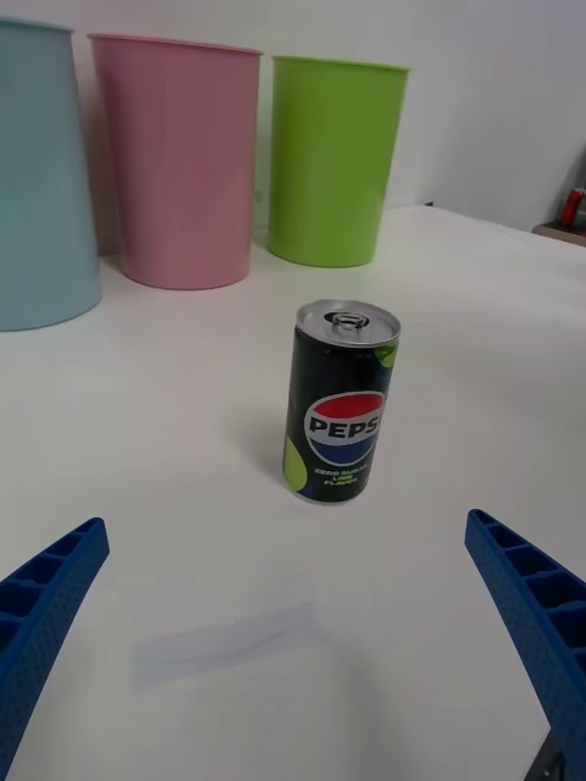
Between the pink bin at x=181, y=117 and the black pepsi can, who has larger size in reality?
The pink bin.
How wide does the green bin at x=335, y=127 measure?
Approximately 0.142 m.
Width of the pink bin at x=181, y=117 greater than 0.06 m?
Yep.
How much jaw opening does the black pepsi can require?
Approximately 0.049 m.
